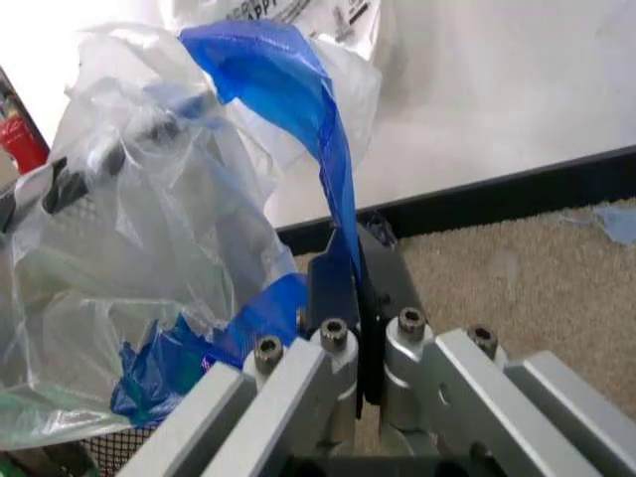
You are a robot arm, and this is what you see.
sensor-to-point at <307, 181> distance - 55.1 centimetres.
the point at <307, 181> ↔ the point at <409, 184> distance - 17.1 centimetres.
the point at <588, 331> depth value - 29.7 centimetres.
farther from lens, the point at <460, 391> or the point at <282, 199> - The point at <282, 199>.
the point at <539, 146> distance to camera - 39.1 centimetres.
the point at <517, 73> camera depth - 36.9 centimetres.
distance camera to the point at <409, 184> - 47.8 centimetres.
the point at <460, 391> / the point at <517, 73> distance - 39.9 centimetres.
